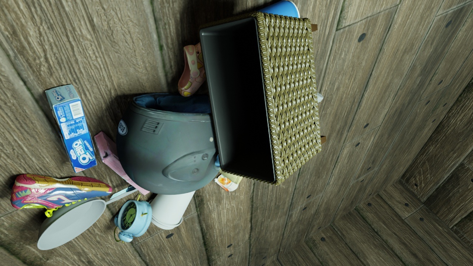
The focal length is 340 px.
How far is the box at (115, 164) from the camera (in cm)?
92.0
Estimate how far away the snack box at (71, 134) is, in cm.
77.1
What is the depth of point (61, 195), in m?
0.829
